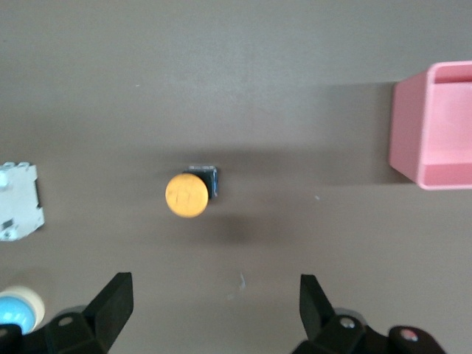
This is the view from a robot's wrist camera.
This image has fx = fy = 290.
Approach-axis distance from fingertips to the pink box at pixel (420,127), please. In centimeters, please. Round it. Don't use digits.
Ten centimetres
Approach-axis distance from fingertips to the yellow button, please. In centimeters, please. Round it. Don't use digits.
Nine centimetres
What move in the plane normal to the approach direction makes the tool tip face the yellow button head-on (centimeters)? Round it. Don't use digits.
Three centimetres to the left, four centimetres up
